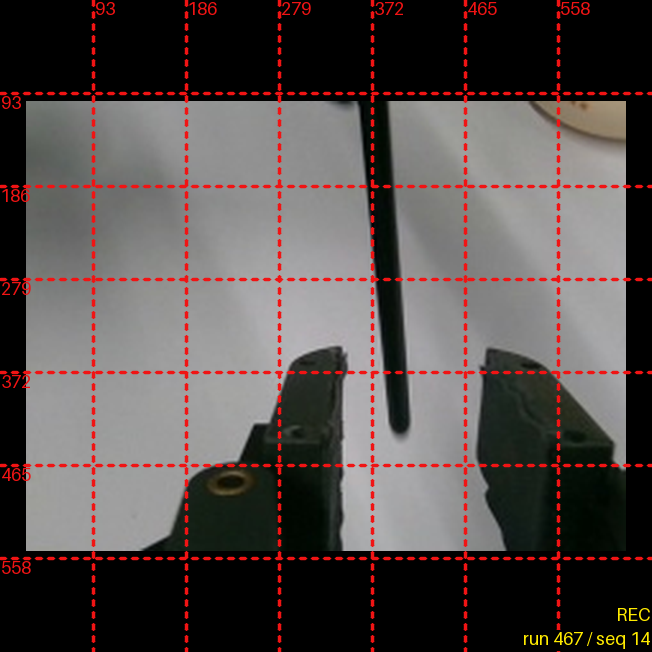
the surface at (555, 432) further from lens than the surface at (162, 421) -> no
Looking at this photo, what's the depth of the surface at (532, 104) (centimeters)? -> around 26 centimeters
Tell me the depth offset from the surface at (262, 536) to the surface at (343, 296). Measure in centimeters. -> around 16 centimeters
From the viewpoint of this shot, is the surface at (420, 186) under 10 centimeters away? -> no
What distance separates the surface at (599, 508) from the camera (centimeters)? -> around 7 centimeters
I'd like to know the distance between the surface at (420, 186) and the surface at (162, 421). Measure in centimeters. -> around 15 centimeters
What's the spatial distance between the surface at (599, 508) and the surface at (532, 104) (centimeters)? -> around 24 centimeters
